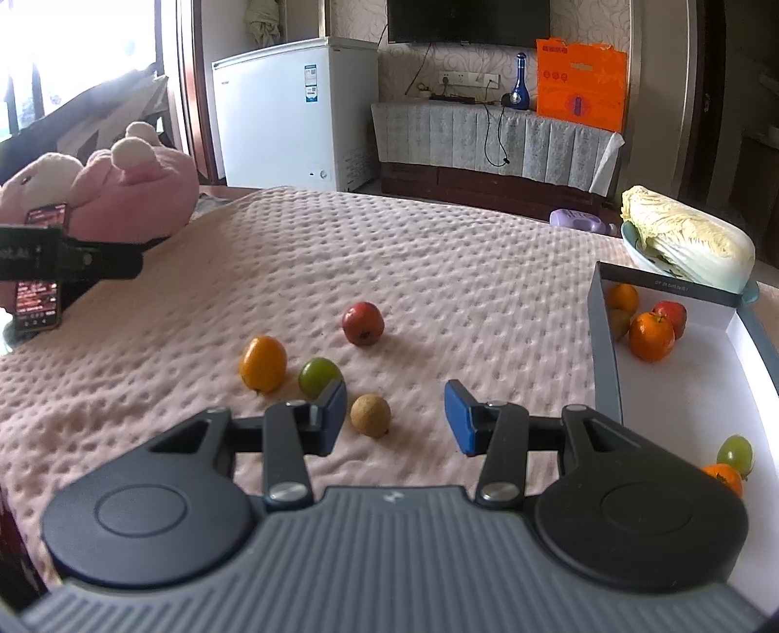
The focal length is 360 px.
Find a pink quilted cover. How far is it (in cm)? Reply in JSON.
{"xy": [438, 253], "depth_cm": 38.9}
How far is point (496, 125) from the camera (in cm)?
149.2
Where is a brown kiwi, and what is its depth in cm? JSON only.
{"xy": [370, 415], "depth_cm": 19.6}
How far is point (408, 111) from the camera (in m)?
1.639
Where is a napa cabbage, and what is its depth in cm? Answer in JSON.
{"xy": [691, 244], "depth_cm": 30.1}
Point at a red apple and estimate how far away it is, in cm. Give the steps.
Location: (362, 322)
Endpoints: (353, 304), (373, 344)
Span in the image = sqrt((373 - 353)^2 + (344 - 304)^2) = 45 px
Physical span ≈ 3.3 cm
Distance from the camera = focal length * physical span / span in the image = 360 * 3.3 / 45 = 26.4 cm
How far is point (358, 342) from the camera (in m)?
0.262
